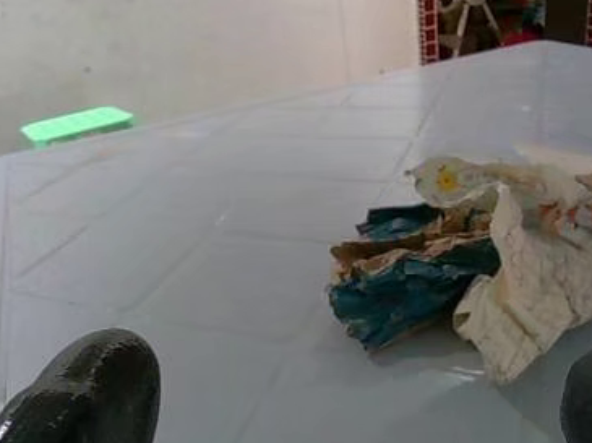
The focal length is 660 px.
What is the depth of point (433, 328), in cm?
30.0
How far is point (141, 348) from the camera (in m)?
0.096
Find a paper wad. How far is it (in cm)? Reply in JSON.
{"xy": [571, 245], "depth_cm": 29.4}
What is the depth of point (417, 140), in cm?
57.5
